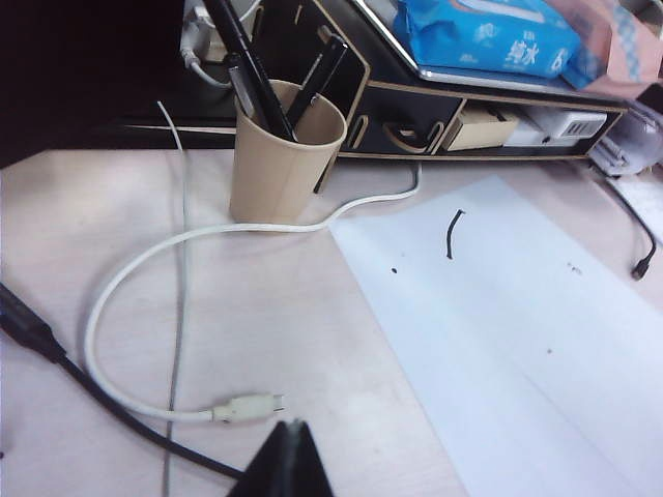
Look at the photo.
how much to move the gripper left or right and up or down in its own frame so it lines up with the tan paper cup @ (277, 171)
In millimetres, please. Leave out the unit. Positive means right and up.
(-34, -25)
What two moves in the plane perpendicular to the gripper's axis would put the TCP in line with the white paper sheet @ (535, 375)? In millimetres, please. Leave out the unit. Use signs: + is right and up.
(+153, -175)
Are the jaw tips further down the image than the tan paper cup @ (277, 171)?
yes
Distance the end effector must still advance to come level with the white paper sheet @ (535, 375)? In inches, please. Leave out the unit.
7.9
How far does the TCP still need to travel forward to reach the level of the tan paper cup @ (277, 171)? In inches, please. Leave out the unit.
9.0
